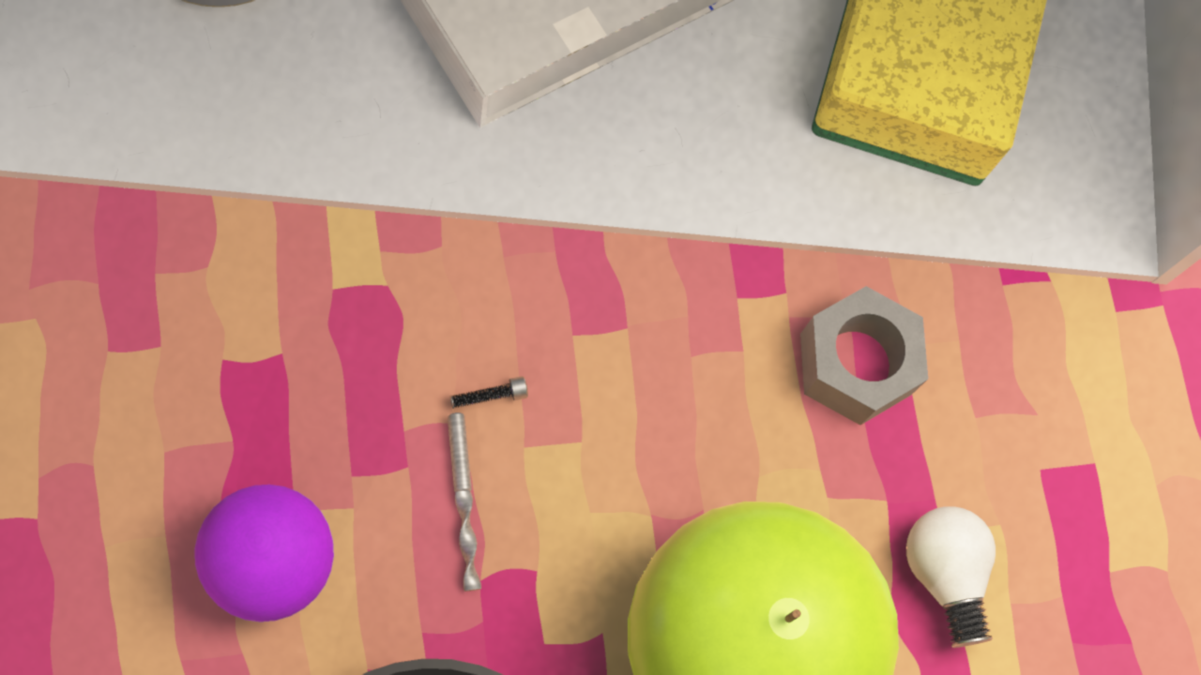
The image puts the bulb at x=954, y=567 at a depth of 54.0cm.
As the crow flies, the ball at x=264, y=553 to the surface at x=569, y=413 is 12.0cm.
Straight-line distance, the nut at x=882, y=327 to the surface at x=33, y=50: 31.2cm.
Straight-line distance, the bulb at x=954, y=567 to the bolt at x=493, y=393: 16.3cm.
The 3D distance between the surface at x=68, y=151 and the surface at x=227, y=473 comes to 12.6cm.
